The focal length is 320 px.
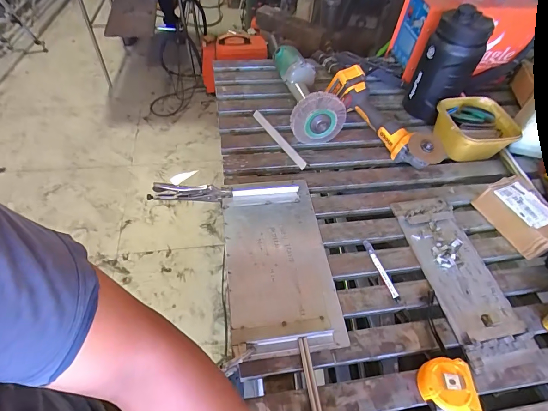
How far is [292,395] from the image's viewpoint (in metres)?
0.509

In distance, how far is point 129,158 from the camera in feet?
6.614

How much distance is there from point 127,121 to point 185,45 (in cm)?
77.5

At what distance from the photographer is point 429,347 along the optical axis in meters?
0.564

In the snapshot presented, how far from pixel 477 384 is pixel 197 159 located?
1.735m

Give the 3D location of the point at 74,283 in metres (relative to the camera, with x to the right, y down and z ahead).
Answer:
(-0.156, 0.061, 0.254)

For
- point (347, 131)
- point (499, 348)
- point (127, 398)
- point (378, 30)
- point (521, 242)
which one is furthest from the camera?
point (378, 30)

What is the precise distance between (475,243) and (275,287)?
44.9 centimetres

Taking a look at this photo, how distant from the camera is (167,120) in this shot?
2.188m

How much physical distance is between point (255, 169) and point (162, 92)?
187.2 centimetres

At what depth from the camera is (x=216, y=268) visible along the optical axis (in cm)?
156.0

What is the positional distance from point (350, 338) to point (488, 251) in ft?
1.205

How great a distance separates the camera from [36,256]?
23.1cm

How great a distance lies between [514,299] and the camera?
2.136ft

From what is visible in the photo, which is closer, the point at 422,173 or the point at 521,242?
the point at 521,242

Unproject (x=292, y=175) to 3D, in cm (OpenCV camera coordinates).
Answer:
(4.5, -7.2, 78.0)

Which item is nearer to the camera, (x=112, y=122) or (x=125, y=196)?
(x=125, y=196)

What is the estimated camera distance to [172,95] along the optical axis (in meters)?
2.311

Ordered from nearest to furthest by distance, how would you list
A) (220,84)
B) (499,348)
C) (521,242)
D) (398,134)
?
(499,348), (521,242), (398,134), (220,84)

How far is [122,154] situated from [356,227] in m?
1.787

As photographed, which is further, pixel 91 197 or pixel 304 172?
pixel 91 197

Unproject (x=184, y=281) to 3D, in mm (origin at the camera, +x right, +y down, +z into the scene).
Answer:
(-416, 356, 1509)

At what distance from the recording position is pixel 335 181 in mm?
775
